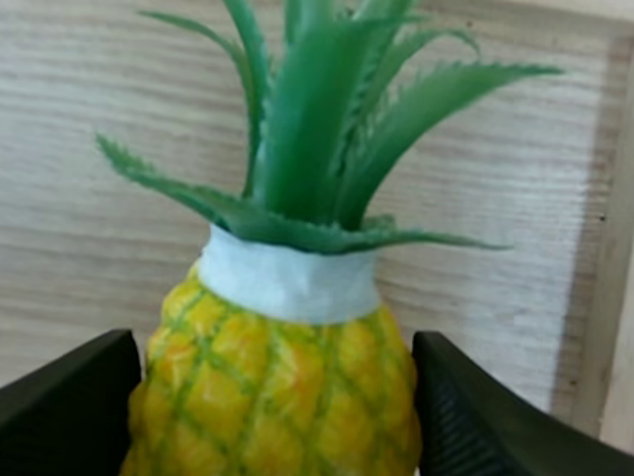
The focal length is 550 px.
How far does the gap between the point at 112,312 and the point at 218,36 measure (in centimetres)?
7.8

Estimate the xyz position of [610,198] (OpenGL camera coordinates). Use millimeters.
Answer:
(77, 10, -139)

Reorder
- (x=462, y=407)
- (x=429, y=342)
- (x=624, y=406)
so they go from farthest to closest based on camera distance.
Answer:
(x=624, y=406) → (x=429, y=342) → (x=462, y=407)

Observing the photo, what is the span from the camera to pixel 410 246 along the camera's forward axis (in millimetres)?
144

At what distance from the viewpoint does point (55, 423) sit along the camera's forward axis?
0.091 meters

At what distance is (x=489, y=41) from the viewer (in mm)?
139

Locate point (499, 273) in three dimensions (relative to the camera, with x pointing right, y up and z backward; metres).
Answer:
(0.048, -0.009, -0.144)

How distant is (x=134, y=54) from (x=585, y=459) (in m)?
0.134

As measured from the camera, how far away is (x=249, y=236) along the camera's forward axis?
9.7 cm

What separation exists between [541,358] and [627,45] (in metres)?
0.085

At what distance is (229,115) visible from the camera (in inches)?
5.65

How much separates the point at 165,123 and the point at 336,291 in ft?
0.246

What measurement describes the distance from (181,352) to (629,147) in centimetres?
11.6

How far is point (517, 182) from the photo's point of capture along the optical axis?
0.142 m

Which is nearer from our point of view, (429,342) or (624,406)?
(429,342)

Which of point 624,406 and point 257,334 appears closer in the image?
point 257,334

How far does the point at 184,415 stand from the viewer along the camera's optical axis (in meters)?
0.094

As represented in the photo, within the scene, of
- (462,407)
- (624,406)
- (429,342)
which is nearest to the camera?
(462,407)

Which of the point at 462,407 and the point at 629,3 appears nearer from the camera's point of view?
the point at 462,407

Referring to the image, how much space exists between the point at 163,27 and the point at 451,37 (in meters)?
0.076

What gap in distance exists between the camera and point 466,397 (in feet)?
0.280

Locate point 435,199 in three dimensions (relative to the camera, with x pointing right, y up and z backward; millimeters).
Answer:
(31, 10, -143)

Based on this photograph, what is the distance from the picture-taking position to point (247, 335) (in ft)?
0.313
